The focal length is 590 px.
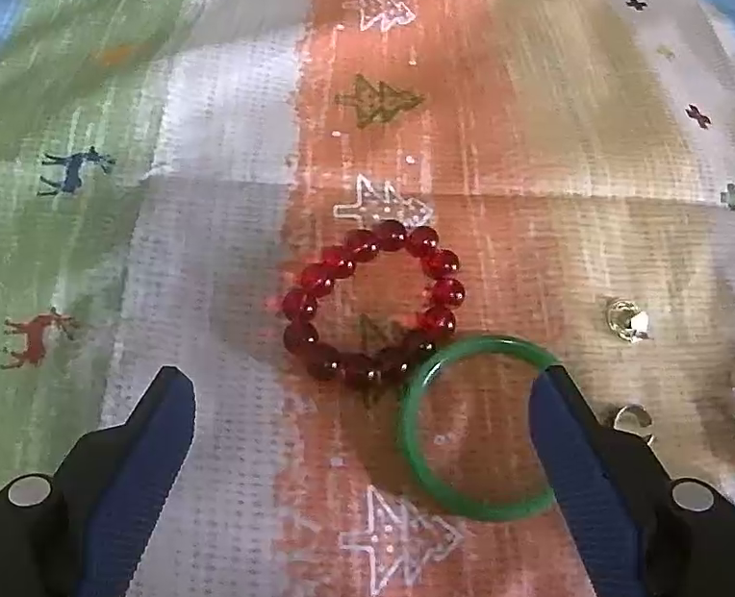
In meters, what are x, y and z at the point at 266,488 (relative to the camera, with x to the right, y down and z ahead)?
(-0.034, 0.066, 0.195)

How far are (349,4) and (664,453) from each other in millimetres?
287

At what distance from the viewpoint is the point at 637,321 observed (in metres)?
0.241

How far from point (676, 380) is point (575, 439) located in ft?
0.550

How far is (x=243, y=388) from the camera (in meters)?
0.212

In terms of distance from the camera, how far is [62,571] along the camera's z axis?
6.5 centimetres

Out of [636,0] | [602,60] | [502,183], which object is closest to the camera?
[502,183]

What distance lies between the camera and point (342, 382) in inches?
8.60

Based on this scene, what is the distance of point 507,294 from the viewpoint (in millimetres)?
245

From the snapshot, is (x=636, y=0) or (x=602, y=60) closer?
(x=602, y=60)

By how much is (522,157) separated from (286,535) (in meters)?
0.200

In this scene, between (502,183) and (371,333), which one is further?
(502,183)

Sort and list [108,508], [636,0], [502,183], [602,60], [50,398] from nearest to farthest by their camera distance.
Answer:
[108,508] → [50,398] → [502,183] → [602,60] → [636,0]

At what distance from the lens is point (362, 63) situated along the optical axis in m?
0.293

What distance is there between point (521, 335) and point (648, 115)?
16.2 cm

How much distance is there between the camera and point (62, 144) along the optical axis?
0.815 ft

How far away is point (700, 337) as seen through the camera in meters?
0.241

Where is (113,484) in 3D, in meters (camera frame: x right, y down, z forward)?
(-0.038, 0.029, 0.080)

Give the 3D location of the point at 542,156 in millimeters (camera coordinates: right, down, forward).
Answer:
(86, -69, 276)

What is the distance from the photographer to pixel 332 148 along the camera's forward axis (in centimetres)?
26.7

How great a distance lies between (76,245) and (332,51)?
0.166m

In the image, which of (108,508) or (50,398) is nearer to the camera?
(108,508)

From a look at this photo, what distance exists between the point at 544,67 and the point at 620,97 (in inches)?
1.87
